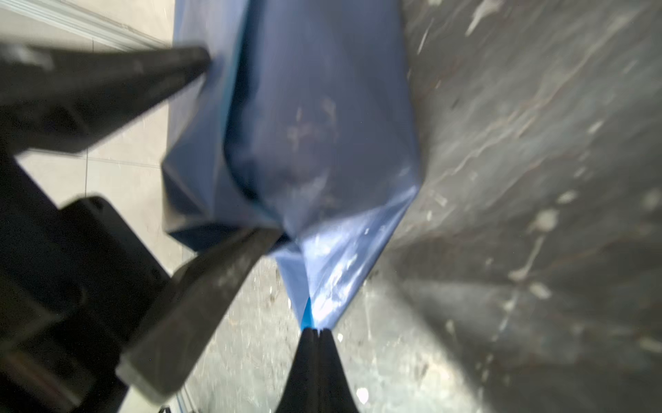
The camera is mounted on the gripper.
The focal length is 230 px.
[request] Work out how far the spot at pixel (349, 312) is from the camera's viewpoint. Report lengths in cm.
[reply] 13.1 cm.
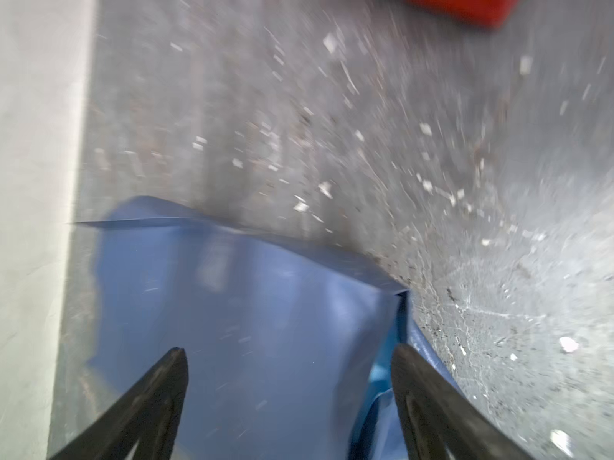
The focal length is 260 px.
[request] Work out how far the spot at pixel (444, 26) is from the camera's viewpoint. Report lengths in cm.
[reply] 18.2 cm.
